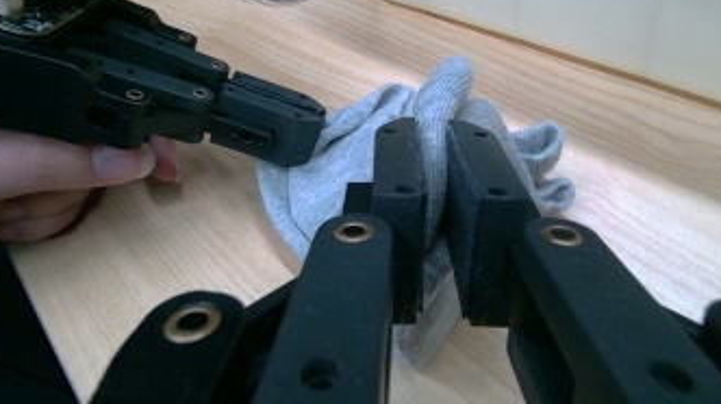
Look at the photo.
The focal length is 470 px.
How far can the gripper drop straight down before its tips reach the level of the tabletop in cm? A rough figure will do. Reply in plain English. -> The tips are 6 cm up.
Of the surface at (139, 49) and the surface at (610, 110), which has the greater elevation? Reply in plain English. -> It's the surface at (139, 49).
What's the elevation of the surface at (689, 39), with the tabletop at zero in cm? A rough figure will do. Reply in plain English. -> Its height is 3 cm.
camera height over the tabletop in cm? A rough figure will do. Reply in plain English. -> It's 15 cm up.
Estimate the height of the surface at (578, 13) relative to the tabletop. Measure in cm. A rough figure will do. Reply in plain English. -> Its height is 3 cm.
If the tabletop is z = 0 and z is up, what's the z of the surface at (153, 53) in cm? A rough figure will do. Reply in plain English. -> It's 6 cm up.
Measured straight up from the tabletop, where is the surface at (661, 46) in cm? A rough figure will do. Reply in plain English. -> Its height is 2 cm.
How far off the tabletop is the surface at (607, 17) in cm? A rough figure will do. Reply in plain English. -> It's 3 cm up.
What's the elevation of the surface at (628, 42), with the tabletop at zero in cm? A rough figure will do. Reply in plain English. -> It's 2 cm up.
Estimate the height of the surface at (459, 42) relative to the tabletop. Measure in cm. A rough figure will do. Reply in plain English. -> It's 0 cm up.
